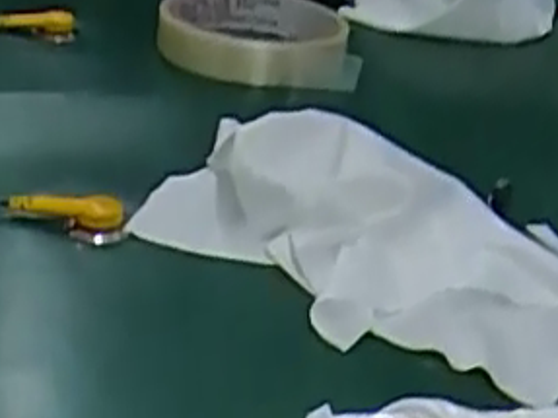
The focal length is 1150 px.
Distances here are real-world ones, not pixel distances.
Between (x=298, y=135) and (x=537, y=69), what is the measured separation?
239 mm

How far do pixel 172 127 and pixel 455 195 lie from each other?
0.483 feet

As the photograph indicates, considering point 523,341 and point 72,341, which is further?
point 523,341

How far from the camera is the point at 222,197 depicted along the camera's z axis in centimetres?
43.9

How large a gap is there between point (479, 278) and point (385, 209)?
47 mm

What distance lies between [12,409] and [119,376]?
3.1 centimetres

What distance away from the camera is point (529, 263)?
410mm

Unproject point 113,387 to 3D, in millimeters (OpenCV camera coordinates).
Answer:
(-47, 50, 321)

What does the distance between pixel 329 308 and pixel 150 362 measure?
2.69 inches

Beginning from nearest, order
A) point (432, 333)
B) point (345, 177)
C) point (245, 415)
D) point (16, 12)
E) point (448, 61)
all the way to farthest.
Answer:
1. point (245, 415)
2. point (432, 333)
3. point (345, 177)
4. point (16, 12)
5. point (448, 61)

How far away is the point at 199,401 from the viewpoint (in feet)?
1.046

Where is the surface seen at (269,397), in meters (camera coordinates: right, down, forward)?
(-0.003, 0.054, 0.325)

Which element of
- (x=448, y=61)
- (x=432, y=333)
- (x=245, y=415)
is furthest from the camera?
(x=448, y=61)

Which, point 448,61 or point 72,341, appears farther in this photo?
point 448,61

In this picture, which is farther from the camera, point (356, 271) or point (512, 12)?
point (512, 12)

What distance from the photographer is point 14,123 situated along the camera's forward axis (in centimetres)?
50.6

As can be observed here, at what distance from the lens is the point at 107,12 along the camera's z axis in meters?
0.567

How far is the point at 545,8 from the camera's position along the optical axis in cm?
67.5

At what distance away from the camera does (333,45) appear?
1.766ft

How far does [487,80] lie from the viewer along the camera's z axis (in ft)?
1.936

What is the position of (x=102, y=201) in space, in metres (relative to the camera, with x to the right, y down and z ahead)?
(-0.062, -0.003, 0.403)

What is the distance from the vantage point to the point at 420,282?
0.389m

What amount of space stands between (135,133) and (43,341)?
19.1 centimetres
